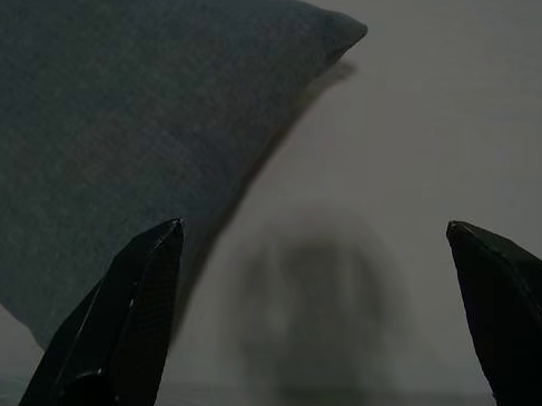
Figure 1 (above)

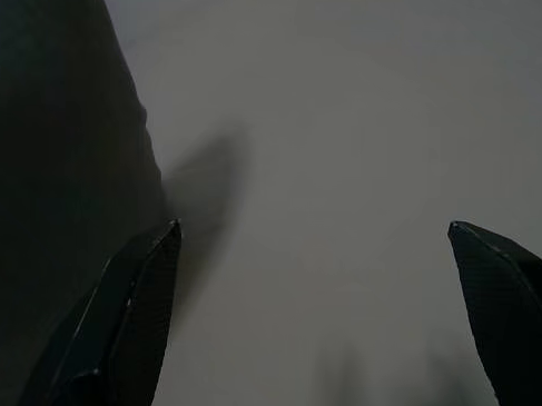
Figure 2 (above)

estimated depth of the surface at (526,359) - 8.1 cm
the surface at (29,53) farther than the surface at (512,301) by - 15.1 cm
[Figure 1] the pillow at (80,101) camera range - 23.4 cm
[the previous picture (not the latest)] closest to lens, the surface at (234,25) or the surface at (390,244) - the surface at (234,25)
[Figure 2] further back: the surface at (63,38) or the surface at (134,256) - the surface at (63,38)
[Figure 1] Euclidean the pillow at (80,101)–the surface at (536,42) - 35.2 cm
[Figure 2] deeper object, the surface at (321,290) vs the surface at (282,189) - the surface at (282,189)
